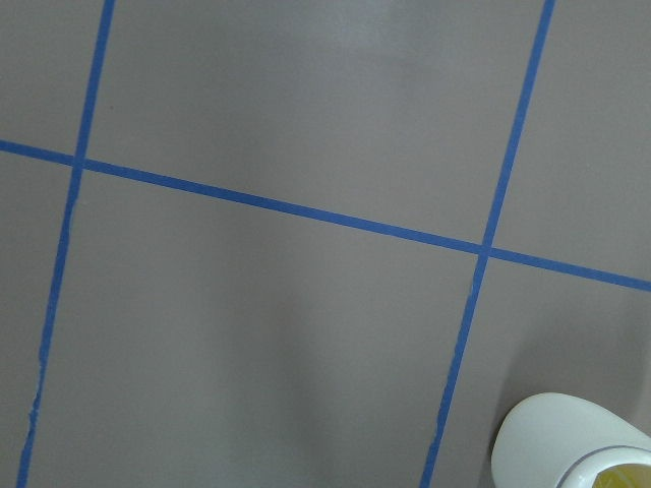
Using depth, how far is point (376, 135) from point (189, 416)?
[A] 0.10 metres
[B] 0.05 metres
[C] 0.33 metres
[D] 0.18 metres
C
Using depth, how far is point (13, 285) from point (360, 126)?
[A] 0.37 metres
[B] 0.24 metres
A
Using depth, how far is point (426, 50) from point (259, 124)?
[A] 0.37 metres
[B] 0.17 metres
B
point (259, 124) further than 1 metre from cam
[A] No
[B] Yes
A
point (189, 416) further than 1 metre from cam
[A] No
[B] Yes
A
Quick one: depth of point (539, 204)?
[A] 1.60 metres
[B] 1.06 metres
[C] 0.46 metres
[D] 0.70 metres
C
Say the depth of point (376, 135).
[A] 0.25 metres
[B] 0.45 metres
B
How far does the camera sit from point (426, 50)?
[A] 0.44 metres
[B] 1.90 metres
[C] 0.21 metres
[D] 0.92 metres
A
